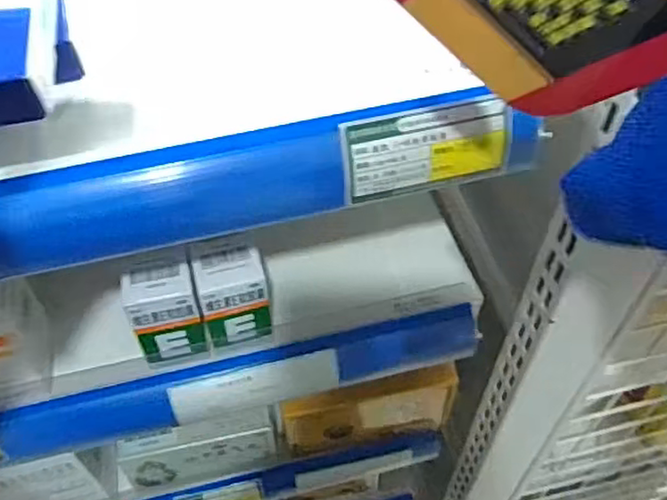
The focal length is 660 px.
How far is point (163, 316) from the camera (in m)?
0.363
